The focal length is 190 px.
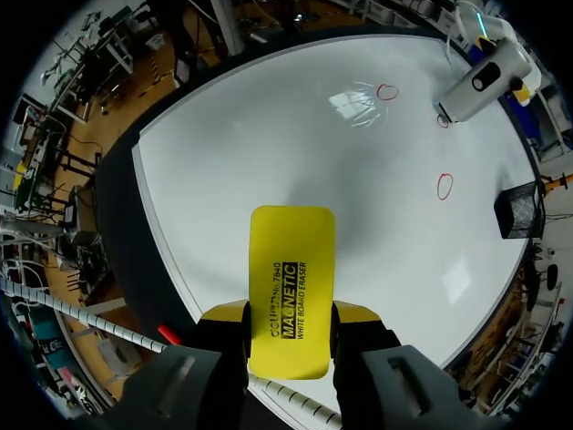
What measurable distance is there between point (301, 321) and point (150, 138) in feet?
1.024

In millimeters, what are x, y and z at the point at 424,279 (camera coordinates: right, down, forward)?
(168, 77, 179)

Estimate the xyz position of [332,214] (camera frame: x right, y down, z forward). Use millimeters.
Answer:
(23, 0, 97)

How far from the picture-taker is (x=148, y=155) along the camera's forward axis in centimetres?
22.3

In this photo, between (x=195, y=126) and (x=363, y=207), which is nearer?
(x=363, y=207)

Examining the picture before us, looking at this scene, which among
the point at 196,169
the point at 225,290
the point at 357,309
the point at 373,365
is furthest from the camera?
the point at 196,169

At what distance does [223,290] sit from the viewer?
0.631 feet

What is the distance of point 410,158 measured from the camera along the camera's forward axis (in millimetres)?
199

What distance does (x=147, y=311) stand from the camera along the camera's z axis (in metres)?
0.198

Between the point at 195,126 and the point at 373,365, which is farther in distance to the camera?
the point at 195,126

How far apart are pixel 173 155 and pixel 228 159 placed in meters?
0.086

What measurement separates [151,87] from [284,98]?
1.981m

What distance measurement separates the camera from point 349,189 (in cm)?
19.8

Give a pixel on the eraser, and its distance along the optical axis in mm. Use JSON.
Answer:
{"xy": [291, 289], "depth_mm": 90}

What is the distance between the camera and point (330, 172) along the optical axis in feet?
0.662

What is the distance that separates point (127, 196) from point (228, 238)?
0.635 feet

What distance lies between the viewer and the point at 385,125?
20.6 centimetres

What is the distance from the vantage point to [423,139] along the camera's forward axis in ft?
0.660
